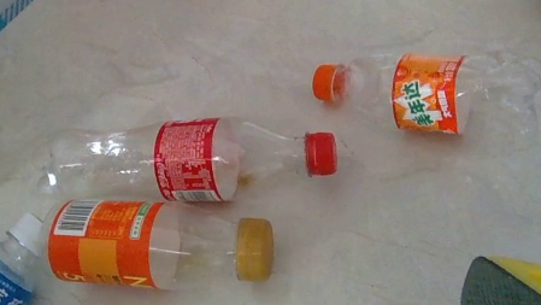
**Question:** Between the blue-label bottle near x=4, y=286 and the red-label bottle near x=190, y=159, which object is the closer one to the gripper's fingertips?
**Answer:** the red-label bottle

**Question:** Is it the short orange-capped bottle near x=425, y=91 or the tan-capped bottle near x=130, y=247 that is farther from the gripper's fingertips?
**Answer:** the short orange-capped bottle

